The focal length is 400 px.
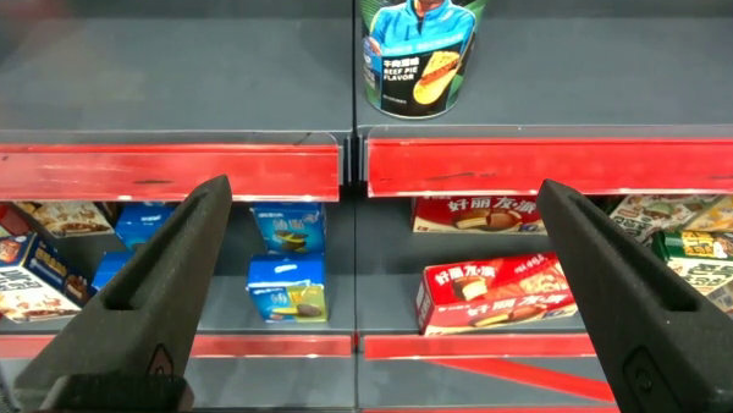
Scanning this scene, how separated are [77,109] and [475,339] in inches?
19.80

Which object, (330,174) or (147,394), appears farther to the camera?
(330,174)

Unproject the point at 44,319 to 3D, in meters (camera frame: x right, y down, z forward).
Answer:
(-0.453, 0.159, 0.548)

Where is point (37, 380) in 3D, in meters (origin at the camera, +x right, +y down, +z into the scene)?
(-0.052, 0.027, 0.062)

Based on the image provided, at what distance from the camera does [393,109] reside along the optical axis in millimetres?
249

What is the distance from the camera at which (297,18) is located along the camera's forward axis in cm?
33.5

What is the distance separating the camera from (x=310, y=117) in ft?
0.863

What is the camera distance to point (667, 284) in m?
0.083

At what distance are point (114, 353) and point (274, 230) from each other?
457 mm

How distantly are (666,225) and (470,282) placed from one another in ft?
0.842

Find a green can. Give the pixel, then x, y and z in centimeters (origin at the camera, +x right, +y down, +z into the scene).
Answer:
[415, 44], at (2.6, -8.7, 21.2)

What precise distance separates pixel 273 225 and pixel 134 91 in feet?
0.834

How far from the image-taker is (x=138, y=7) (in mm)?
346

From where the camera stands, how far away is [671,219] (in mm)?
490

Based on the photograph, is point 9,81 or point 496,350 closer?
point 9,81

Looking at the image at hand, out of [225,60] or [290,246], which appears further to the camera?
[290,246]

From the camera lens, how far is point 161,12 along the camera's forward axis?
34.2 cm

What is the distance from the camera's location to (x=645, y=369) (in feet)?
0.257
